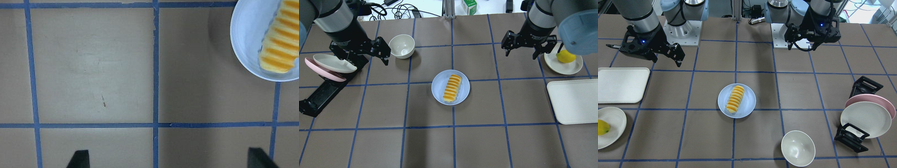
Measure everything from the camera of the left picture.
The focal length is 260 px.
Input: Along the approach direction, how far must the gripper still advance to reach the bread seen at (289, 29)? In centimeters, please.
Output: 29.3 centimeters.
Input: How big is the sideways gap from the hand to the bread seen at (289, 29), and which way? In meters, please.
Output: Right by 0.235 meters.
